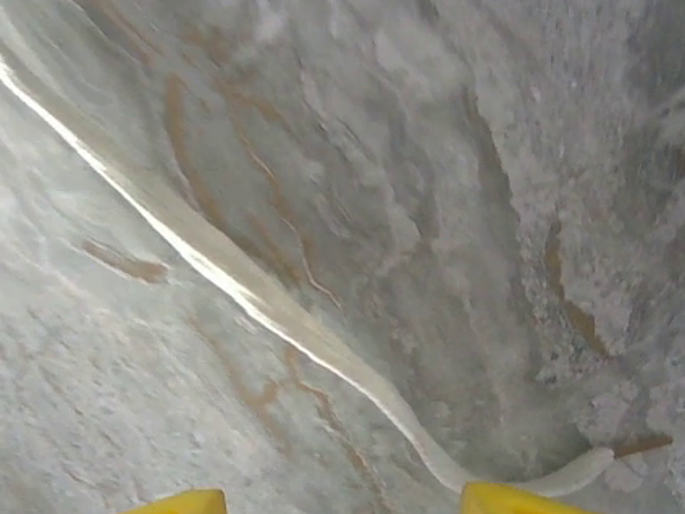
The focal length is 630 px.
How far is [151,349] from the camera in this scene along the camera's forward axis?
17.3 cm

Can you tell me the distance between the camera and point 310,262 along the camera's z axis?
0.167 metres

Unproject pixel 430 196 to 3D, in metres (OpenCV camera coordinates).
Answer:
(0.023, -0.015, 0.163)

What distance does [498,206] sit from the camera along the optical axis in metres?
0.163

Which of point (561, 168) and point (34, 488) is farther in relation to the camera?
point (34, 488)

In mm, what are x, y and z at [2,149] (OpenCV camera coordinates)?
(-89, -28, 165)

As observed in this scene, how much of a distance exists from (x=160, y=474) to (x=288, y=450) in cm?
3.8

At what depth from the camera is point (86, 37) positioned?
6.29 inches

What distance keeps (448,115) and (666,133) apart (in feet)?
0.180

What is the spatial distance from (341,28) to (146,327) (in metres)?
0.094

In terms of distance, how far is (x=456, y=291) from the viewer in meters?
0.167

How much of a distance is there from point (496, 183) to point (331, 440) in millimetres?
83

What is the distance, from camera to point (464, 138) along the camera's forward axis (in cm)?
16.0

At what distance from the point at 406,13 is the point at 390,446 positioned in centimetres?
11.4

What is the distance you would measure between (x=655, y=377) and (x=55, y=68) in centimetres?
17.7

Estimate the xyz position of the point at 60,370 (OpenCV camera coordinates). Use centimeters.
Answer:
(-7.9, 3.2, 17.5)

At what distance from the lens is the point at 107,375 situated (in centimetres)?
17.5

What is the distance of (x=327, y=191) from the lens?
0.164 metres

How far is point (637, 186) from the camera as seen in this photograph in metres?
0.161

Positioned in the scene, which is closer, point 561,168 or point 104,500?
point 561,168

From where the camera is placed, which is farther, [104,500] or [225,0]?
[104,500]
